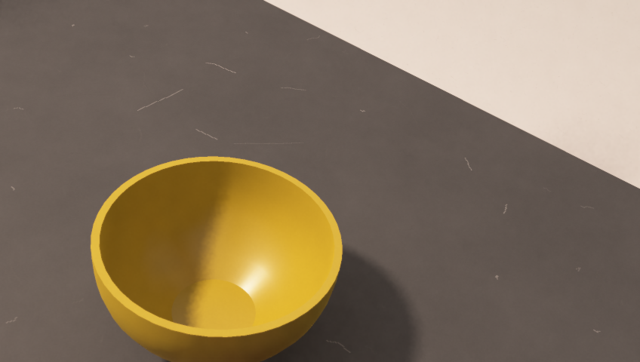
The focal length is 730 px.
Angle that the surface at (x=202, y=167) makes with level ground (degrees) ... 89°
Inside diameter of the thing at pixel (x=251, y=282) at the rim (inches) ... 4 inches
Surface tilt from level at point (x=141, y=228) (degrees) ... 66°
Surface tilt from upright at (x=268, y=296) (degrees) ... 56°
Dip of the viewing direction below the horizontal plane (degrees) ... 40°
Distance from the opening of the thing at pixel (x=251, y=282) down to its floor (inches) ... 2 inches
